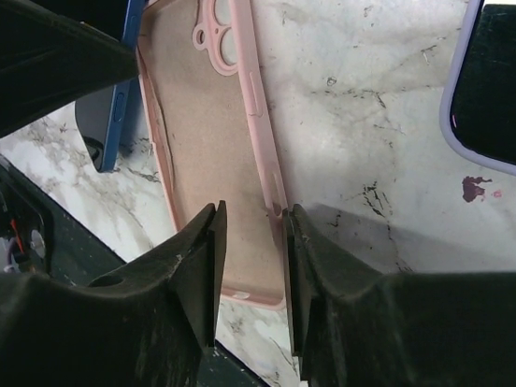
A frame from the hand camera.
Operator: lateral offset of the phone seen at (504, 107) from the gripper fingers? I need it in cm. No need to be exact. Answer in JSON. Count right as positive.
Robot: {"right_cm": 7}
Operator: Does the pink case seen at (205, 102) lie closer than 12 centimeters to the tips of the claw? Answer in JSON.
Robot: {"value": true}
